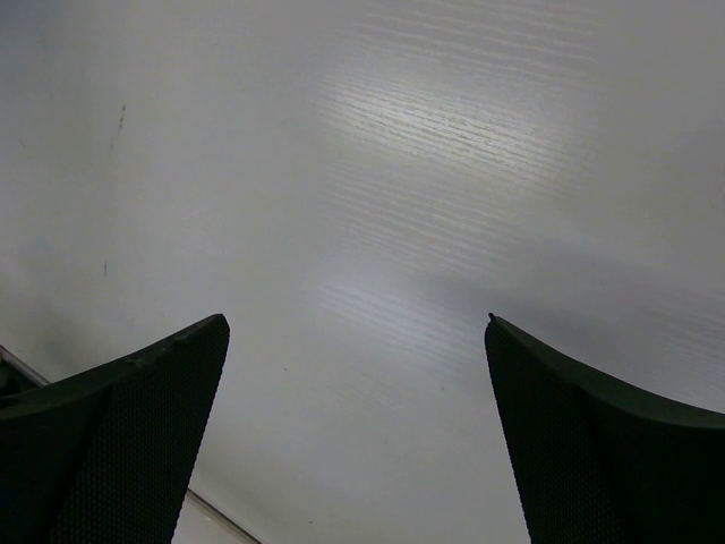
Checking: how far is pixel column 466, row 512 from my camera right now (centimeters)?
26.4 cm

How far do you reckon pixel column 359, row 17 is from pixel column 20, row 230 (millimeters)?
407 mm

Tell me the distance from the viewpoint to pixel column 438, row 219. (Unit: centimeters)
23.5 cm

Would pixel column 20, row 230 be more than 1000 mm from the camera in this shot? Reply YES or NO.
NO

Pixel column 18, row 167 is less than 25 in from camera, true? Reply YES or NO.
YES

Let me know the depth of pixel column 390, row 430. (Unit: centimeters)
27.7 cm

